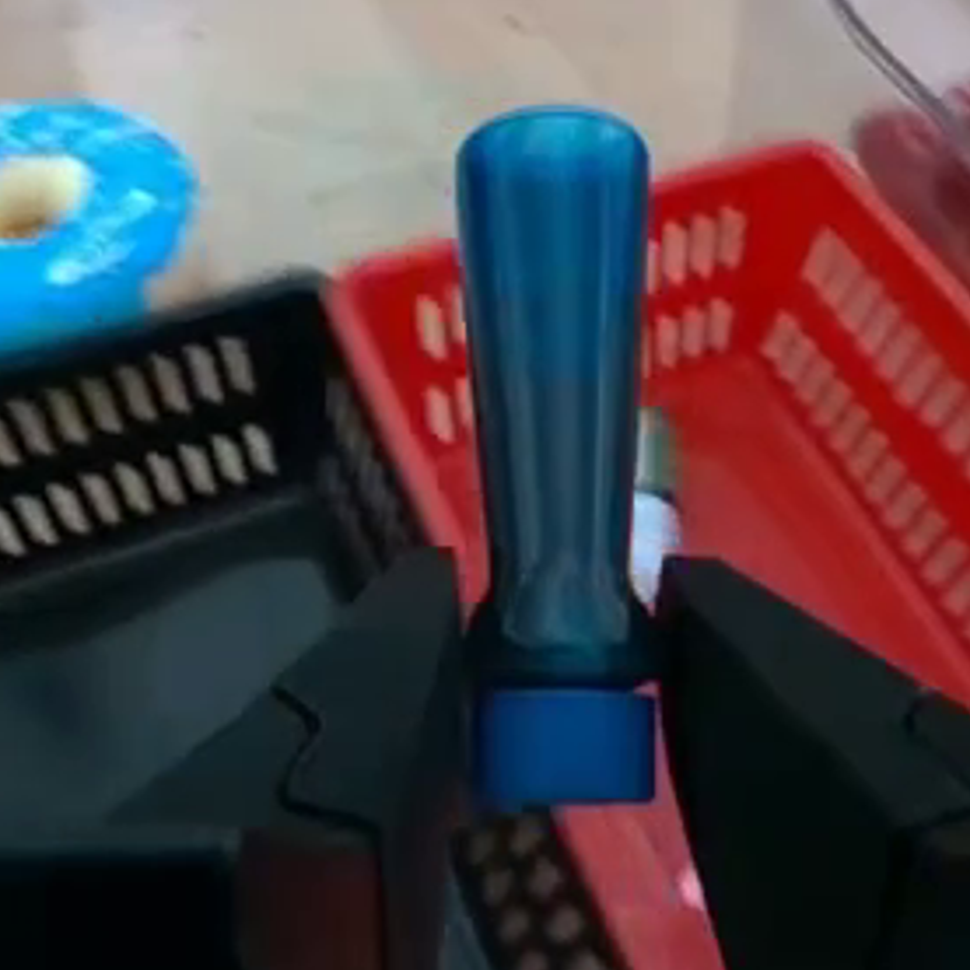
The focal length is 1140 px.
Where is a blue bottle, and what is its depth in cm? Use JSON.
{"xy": [551, 159], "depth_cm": 10.7}
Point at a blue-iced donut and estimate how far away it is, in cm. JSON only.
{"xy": [22, 215], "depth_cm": 27.6}
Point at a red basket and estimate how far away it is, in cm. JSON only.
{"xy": [901, 481], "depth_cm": 23.6}
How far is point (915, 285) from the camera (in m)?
0.222
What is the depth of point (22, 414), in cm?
21.7
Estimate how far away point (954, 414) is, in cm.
21.9
